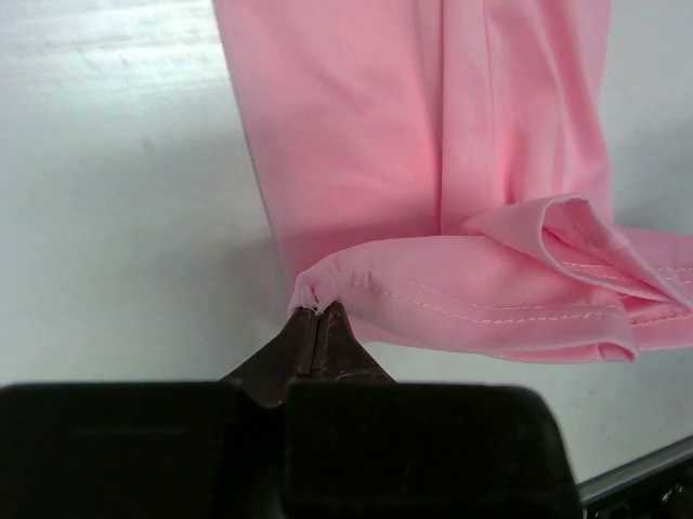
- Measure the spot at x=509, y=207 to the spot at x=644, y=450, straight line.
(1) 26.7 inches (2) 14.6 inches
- 2
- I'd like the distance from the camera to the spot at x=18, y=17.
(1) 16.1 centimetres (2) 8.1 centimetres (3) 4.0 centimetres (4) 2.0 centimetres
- 1
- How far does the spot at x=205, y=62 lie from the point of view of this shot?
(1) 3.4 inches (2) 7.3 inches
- 2
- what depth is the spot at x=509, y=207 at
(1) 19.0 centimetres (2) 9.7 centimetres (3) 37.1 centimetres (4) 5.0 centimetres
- 1
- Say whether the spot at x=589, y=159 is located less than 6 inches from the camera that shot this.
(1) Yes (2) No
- 2
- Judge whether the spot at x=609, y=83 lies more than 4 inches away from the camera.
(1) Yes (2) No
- 1
